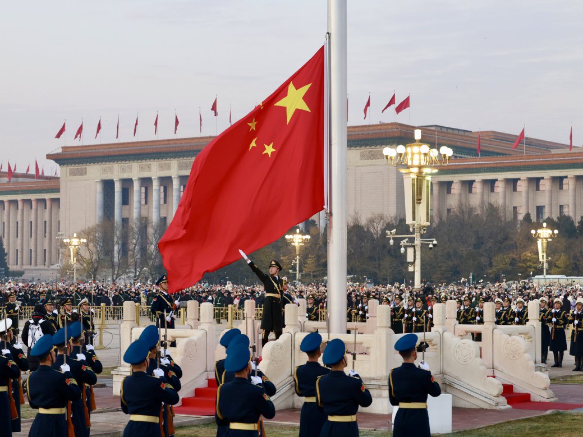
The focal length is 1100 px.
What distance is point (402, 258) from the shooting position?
78.2 metres

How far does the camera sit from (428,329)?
2244 cm

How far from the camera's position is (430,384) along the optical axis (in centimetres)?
1079

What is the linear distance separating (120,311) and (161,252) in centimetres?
3347

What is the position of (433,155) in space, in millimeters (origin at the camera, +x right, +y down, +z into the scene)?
(3617, -1616, 28090)

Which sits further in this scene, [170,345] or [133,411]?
[170,345]

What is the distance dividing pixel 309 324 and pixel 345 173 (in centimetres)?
484

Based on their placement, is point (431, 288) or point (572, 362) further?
point (431, 288)

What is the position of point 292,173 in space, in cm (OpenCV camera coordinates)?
(2, -62, 1527)

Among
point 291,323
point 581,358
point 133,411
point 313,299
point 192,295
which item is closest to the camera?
point 133,411

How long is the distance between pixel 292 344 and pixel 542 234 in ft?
144

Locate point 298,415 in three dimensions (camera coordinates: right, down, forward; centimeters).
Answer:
(10, 285, 1591)

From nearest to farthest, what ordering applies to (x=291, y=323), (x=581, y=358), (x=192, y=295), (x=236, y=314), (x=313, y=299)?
(x=291, y=323) → (x=581, y=358) → (x=313, y=299) → (x=236, y=314) → (x=192, y=295)

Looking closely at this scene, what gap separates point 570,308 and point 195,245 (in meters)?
25.2

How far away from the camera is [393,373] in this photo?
1095cm

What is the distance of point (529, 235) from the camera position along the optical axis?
7657cm

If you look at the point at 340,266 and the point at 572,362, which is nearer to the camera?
the point at 340,266

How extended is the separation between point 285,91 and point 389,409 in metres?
4.81

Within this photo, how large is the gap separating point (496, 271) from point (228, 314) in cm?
3598

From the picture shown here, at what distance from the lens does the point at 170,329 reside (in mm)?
18549

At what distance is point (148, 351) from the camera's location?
979cm

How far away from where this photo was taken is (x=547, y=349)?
26.5 meters

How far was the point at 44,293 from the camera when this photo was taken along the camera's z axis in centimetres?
2507
